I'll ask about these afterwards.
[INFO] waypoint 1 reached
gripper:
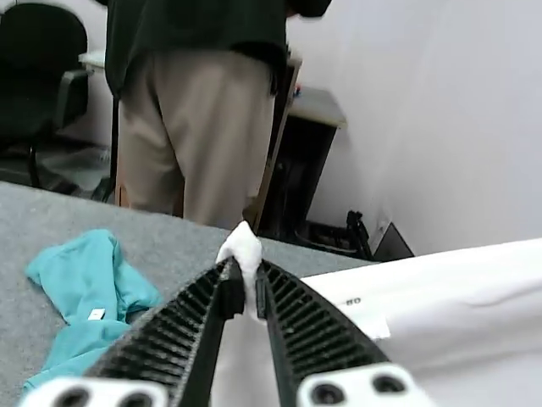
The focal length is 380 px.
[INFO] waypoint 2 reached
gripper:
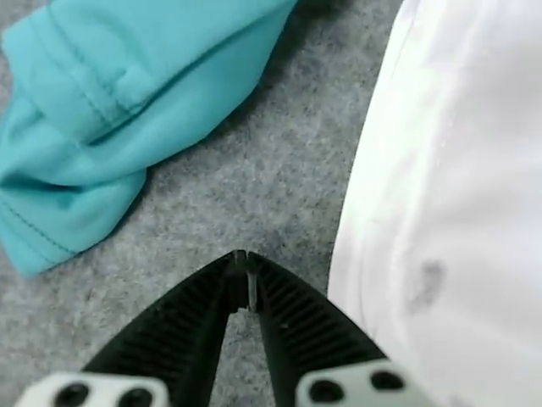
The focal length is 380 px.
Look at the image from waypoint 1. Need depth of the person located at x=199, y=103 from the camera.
72.3 centimetres

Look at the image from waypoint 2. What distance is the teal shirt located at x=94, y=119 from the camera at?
10.9 centimetres

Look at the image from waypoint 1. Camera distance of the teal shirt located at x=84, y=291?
47.5 centimetres

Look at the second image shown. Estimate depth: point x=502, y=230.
12.6 centimetres

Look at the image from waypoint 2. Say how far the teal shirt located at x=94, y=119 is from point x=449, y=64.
11.0 centimetres

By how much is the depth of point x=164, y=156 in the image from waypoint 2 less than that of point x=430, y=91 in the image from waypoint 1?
130.5 centimetres

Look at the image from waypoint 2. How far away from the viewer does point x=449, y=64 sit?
12.4 centimetres

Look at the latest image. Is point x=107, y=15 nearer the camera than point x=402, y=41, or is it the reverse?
point x=107, y=15

